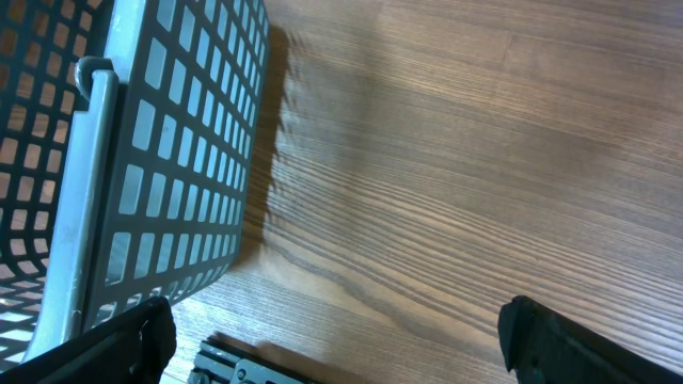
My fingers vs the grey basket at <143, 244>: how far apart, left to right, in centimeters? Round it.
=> left: 12
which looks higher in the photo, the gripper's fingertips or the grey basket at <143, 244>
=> The grey basket at <143, 244>.
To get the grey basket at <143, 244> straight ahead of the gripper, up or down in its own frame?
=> down
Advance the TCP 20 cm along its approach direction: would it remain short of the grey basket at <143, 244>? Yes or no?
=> No.
